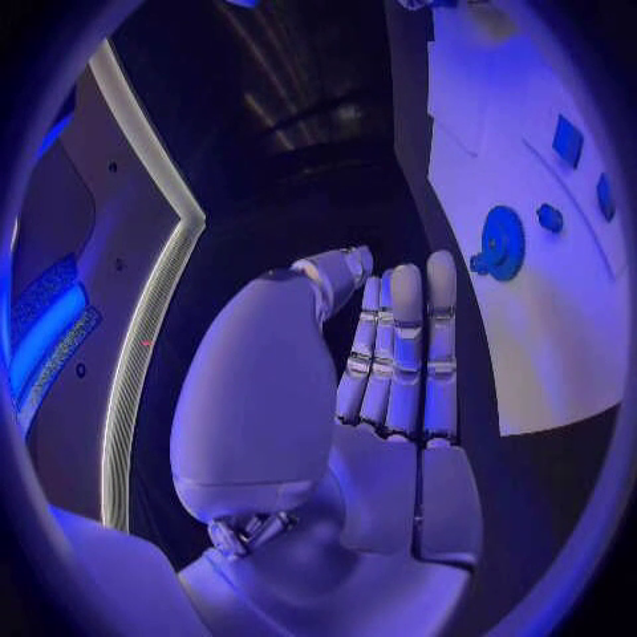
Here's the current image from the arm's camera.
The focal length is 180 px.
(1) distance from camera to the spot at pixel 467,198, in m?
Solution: 0.174 m.
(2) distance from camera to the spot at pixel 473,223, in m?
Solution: 0.174 m.
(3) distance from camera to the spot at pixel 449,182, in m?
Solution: 0.218 m.
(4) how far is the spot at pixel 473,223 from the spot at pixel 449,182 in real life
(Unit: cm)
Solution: 9.0 cm.
